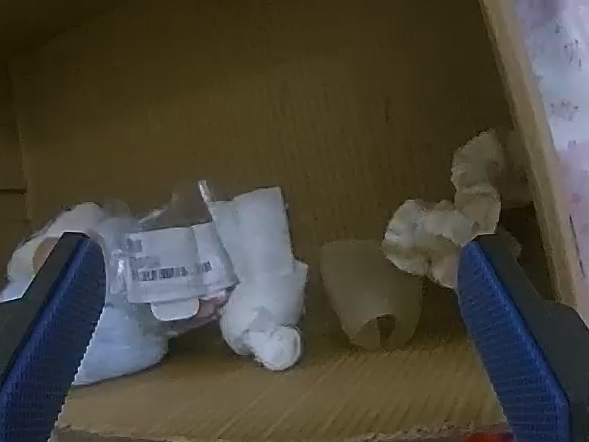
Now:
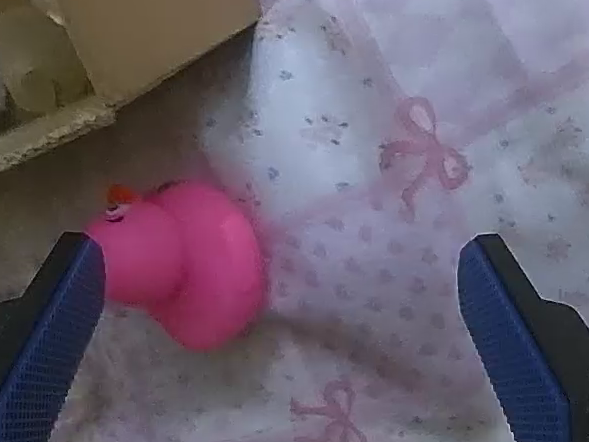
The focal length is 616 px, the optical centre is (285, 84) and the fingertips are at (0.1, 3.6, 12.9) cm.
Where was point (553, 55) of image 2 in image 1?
out of view
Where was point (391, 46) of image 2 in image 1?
out of view
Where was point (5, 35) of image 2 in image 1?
[340, 266]
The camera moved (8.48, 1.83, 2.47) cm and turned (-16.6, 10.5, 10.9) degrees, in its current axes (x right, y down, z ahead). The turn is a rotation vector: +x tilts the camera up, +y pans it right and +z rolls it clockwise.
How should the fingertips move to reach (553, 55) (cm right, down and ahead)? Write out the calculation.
In image 1: out of view, so can't triangulate
Depth ≈ 13.6 cm
Right of the camera ≈ 6.4 cm
Down from the camera ≈ -0.7 cm
From the fingertips = (right, down, depth) - fingertips = (6.4, -0.7, 13.6) - (0.1, 3.6, 12.9) = (6.3, -4.3, 0.7) cm
Would the fingertips close on that exact spot? no
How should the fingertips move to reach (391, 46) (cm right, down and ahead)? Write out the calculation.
In image 1: out of view, so can't triangulate
Depth ≈ 15.2 cm
Right of the camera = (x - centre x) * depth / focal length = (391 - 285) * 15.2 / 616 = 2.6 cm
Down from the camera = (y - centre y) * depth / focal length = (46 - 84) * 15.2 / 616 = -0.9 cm
From the fingertips = (right, down, depth) - fingertips = (2.6, -0.9, 15.2) - (0.1, 3.6, 12.9) = (2.5, -4.5, 2.3) cm
Would the fingertips close on that exact spot? no
